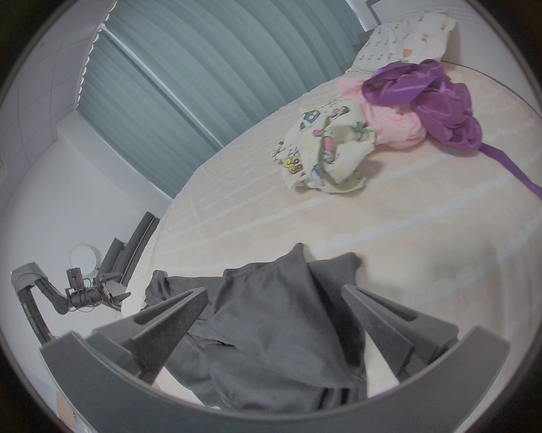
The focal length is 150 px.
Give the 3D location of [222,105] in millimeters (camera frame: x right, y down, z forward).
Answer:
(-474, -1083, 1178)

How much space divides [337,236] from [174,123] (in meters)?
1.957

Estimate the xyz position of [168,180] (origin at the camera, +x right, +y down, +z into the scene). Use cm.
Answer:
(-163.6, -57.8, 202.5)

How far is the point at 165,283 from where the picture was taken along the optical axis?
34.8 cm

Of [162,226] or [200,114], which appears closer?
[162,226]

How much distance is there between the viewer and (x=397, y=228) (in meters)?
0.128

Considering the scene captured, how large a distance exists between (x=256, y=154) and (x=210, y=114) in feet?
4.010

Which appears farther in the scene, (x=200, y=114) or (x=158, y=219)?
(x=158, y=219)

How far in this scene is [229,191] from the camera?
17.89 inches

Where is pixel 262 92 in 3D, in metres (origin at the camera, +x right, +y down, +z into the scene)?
(-0.076, -1.115, 1.073)

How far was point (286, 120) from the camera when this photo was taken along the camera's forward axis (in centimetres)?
59.9

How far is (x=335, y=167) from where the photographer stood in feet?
0.544

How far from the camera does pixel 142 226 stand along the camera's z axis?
183.6 cm

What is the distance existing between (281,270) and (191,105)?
1.764 meters

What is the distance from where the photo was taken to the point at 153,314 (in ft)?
0.156

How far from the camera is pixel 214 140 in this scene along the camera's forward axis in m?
1.484

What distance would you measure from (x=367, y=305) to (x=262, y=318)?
0.427 feet

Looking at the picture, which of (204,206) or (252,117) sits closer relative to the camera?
(204,206)

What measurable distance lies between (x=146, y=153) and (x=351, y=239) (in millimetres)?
2539

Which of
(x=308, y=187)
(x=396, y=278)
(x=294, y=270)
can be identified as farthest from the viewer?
(x=308, y=187)

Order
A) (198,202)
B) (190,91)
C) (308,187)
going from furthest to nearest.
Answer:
(190,91), (198,202), (308,187)

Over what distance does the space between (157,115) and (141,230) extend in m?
1.666

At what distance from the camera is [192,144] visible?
4.996ft
